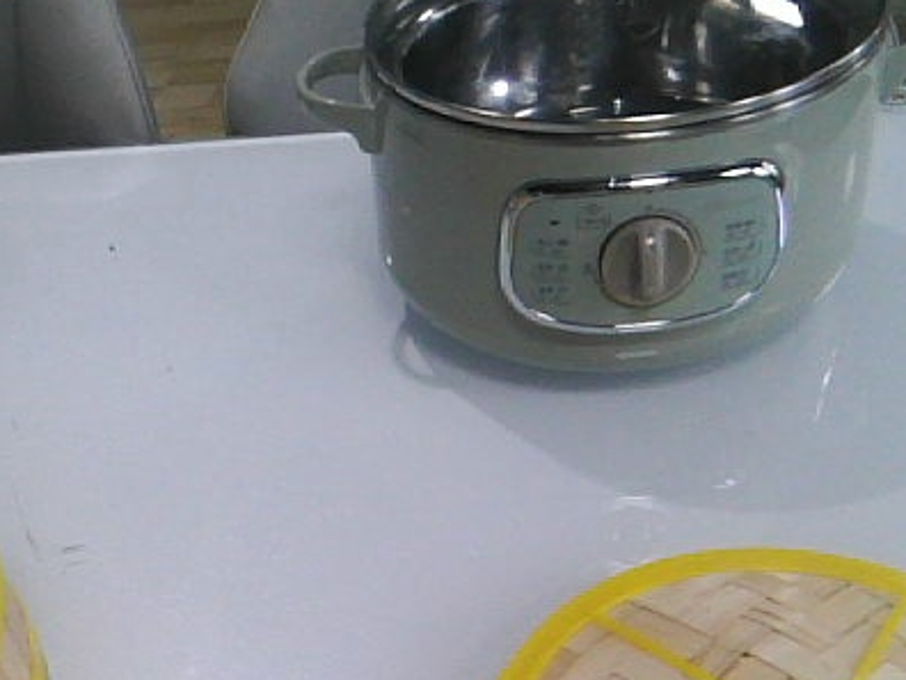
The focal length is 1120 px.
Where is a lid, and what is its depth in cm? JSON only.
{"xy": [513, 51], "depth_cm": 59.1}
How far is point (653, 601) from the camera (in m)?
0.433
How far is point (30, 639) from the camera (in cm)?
46.5
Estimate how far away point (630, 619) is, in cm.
42.7
